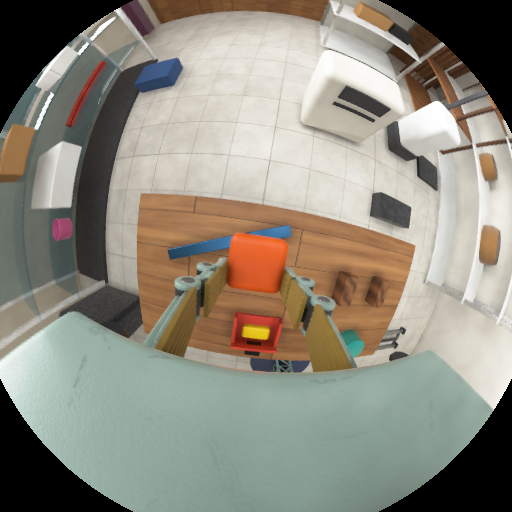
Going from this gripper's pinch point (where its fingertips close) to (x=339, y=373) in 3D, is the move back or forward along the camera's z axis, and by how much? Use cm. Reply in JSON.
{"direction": "back", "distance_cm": 17.0}

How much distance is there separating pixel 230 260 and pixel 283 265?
0.207ft

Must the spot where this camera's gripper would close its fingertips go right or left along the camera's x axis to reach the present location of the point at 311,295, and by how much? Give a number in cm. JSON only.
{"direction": "right", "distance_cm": 4.9}

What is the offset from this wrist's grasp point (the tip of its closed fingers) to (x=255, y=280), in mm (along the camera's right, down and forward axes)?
(1, 0, 5)

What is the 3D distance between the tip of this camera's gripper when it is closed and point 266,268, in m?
0.020

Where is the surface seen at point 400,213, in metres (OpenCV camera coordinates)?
(1.222, -0.359, 1.051)

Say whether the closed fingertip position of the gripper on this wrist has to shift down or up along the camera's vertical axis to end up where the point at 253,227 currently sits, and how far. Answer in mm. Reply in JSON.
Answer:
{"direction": "up", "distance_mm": 108}

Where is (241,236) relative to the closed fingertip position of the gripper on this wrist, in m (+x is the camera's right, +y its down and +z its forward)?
(-0.015, -0.051, -0.003)

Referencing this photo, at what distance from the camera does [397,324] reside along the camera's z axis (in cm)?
143.1

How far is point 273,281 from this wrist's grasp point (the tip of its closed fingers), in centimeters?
2.3

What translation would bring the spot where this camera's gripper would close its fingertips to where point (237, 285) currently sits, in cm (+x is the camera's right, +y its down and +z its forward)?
(-2.1, 0.7, 0.6)

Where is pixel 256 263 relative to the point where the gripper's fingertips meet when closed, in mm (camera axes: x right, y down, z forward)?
(2, -20, 0)

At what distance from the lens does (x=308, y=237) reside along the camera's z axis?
1.559 ft

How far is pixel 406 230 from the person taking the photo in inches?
47.21

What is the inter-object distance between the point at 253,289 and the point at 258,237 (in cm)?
6.3

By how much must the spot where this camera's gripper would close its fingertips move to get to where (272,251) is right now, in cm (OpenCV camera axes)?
(2.1, -3.4, -0.3)

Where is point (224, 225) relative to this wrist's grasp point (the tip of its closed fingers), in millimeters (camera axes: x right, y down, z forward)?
(-86, -114, 269)

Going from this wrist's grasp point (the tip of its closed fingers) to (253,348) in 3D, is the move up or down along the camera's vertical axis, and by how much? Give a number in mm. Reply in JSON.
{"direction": "down", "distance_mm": 267}

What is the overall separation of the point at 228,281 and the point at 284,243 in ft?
0.267

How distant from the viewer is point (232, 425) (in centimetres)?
1.6
